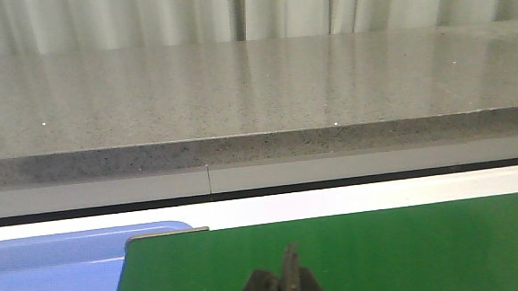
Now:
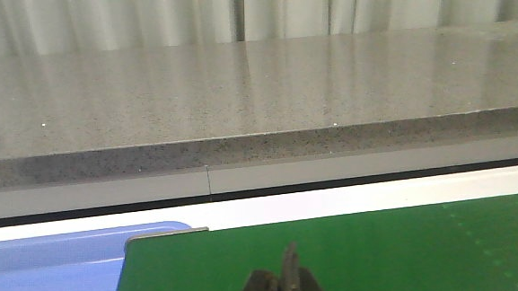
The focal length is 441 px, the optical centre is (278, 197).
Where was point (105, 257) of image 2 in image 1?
[105, 257]
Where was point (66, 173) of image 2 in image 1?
[66, 173]
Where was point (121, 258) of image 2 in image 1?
[121, 257]
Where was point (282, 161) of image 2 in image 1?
[282, 160]
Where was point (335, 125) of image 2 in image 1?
[335, 124]
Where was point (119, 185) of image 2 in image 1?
[119, 184]
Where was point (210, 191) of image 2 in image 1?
[210, 191]
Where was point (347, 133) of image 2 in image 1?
[348, 132]
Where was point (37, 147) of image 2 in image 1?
[37, 147]
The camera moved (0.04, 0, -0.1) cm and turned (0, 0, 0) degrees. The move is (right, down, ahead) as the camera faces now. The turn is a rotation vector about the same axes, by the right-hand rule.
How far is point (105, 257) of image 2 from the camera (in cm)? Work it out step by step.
Match in image 1: (105, 257)
Lens distortion: small
Corrected for the turn = (105, 257) rotated by (0, 0, 0) degrees = (105, 257)
Parallax in x = 105 − 105 = 0 px, too small to triangulate
Depth ≈ 49.0 cm
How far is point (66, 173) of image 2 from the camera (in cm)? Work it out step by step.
Match in image 1: (66, 173)
Lens distortion: small
Corrected for the turn = (66, 173) rotated by (0, 0, 0) degrees = (66, 173)
Parallax in x = 66 − 66 = 0 px, too small to triangulate
Depth ≈ 54.5 cm
